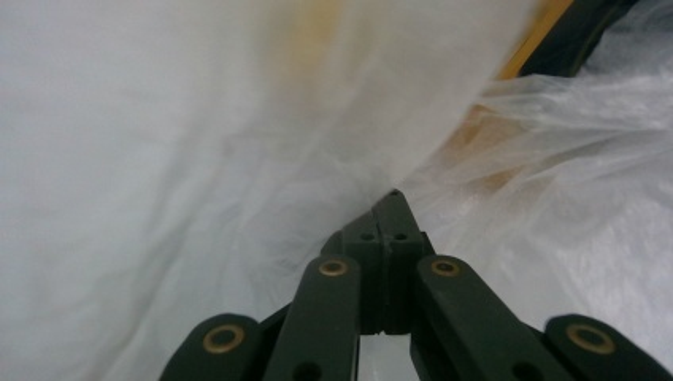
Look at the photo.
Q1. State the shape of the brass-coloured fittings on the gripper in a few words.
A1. Round, ring-shaped

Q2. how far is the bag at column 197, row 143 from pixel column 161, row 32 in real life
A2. 6.2 cm

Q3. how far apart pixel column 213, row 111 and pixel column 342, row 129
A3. 6.2 cm

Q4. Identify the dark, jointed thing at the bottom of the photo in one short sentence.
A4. It is a robot gripper with its jaws closed.

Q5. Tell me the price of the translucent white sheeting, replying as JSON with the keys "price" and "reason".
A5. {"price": null, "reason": "The photo doesn't show what the sheeting costs, so I can't tell."}

